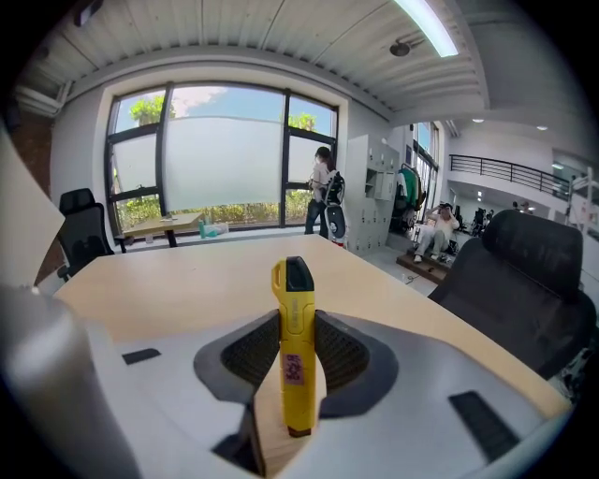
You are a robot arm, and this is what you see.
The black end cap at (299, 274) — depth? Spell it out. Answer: One hundred eight millimetres
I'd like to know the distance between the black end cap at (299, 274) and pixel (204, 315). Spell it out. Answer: Two hundred one millimetres
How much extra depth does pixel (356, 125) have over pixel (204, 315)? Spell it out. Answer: One thousand six hundred seventy-nine millimetres
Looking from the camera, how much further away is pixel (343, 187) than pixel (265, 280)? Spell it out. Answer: One thousand four hundred eighty-three millimetres
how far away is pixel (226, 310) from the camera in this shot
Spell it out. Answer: Two hundred fourteen millimetres
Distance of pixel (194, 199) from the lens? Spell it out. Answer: One thousand six hundred sixty-five millimetres
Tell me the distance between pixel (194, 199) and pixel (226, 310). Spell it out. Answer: Two thousand eighty-two millimetres
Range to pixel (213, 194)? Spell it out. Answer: One thousand seven hundred sixty-two millimetres
